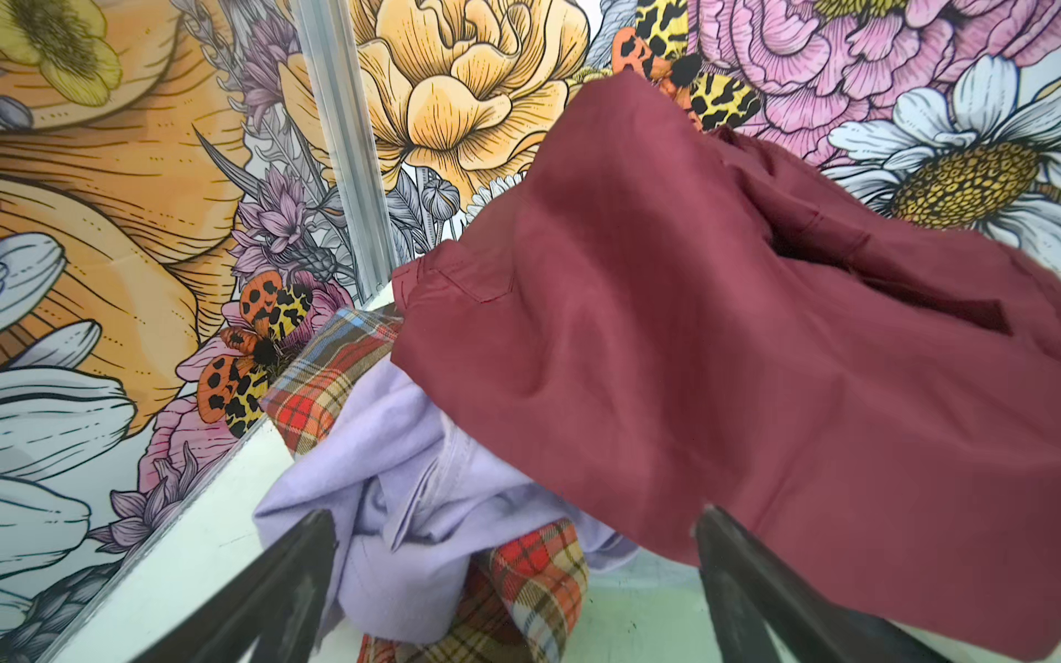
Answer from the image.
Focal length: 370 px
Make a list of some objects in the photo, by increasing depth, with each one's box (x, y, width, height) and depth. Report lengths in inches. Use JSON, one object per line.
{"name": "red plaid cloth", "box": [262, 309, 326, 354], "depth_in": 5.0}
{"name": "dark red cloth", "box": [393, 74, 668, 585], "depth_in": 5.0}
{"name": "lavender cloth", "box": [254, 356, 383, 288], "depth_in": 5.8}

